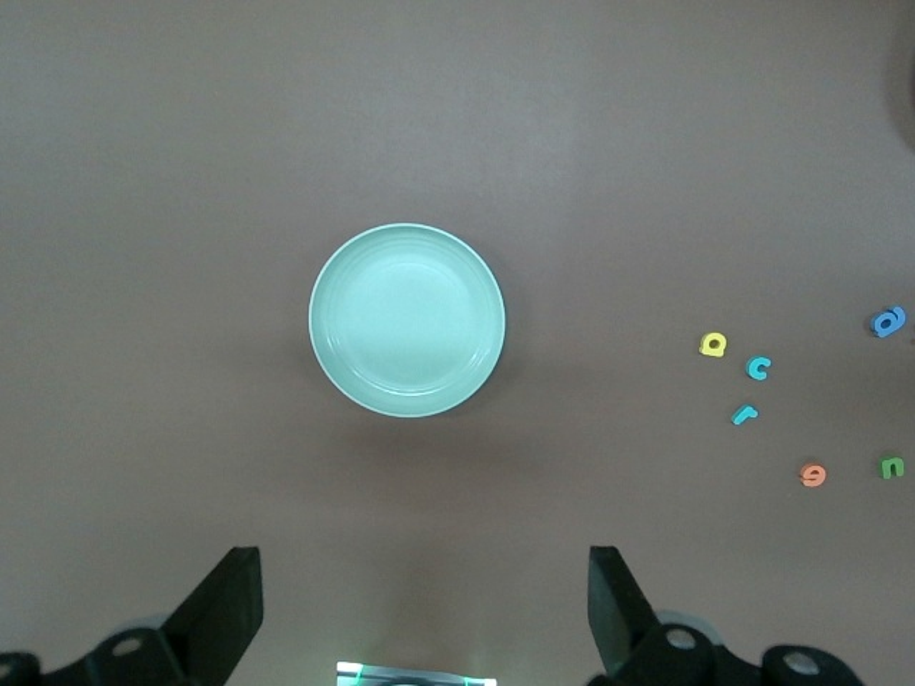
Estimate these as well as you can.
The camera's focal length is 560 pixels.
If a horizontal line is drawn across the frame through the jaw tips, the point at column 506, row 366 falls above it.
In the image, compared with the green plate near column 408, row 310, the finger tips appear lower.
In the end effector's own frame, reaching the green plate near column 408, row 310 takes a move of 0.05 m left, 0.07 m up and 0.42 m forward.
